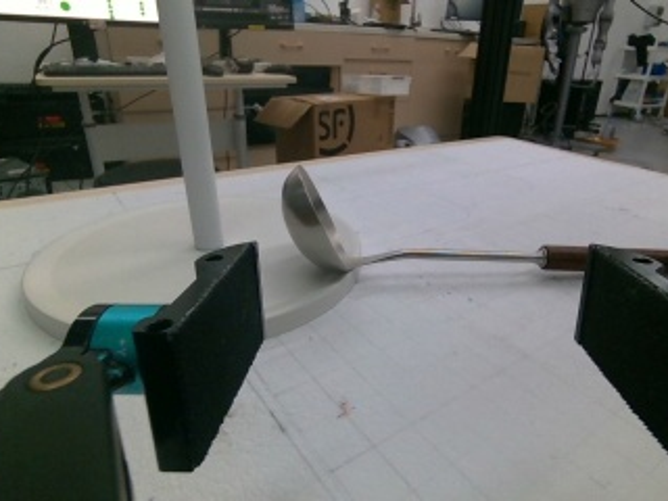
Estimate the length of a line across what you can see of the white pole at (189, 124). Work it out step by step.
Actual span: about 1.9 cm
Edge pixels: (175, 127), (208, 122)
Span in pixels = sqrt((208 - 175)^2 + (127 - 122)^2) = 33 px
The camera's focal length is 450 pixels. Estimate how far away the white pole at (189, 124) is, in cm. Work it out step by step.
Distance = focal length * actual span / span in pixels = 450 * 1.9 / 33 = 25.9 cm
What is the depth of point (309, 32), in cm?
268.5
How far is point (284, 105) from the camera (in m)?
1.889
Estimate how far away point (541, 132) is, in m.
3.716
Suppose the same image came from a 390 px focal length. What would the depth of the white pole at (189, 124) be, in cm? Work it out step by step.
Distance = focal length * actual span / span in pixels = 390 * 1.9 / 33 = 22.5 cm
